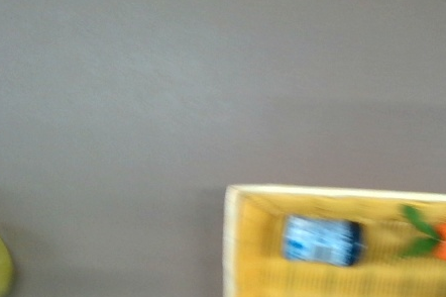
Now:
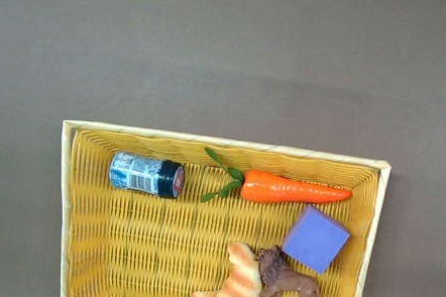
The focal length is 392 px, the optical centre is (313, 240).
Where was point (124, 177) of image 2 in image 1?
[301, 248]
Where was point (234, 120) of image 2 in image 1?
[412, 162]
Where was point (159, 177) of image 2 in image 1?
[345, 244]
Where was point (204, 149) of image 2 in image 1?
[398, 205]
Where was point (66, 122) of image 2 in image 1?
[232, 188]
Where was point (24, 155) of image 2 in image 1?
[157, 223]
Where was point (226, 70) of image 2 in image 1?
[402, 102]
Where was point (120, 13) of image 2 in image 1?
[271, 44]
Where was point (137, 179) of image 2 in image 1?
[317, 248]
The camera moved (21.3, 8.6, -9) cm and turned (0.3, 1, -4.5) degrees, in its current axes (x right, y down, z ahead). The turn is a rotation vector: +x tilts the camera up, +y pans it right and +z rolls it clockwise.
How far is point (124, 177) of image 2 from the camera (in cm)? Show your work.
Same point in image 1: (301, 248)
Lens distortion: small
Corrected for the turn = (301, 248) rotated by (-0.3, -1, 4.5) degrees = (293, 249)
Disparity in x = 293 − 124 = 169 px
Pixels from centre = 293 − 313 = -20 px
Depth = (focal length × move right − pixels from centre × move ahead) ÷ disparity = (392 × 21.3 − (-20) × (-9)) ÷ 169 = (8349.6 − 180) ÷ 169 = 8169.6 ÷ 169 = 48.3 cm
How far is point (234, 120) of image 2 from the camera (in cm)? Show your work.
Same point in image 1: (412, 162)
Lens distortion: small
Corrected for the turn = (412, 162) rotated by (-0.3, -1, 4.5) degrees = (410, 172)
Disparity in x = 410 − 234 = 176 px
Pixels from centre = 410 − 313 = 97 px
Depth = (focal length × move right − pixels from centre × move ahead) ÷ disparity = (392 × 21.3 − 97 × (-9)) ÷ 176 = (8349.6 − (-873)) ÷ 176 = 9222.6 ÷ 176 = 52.4 cm
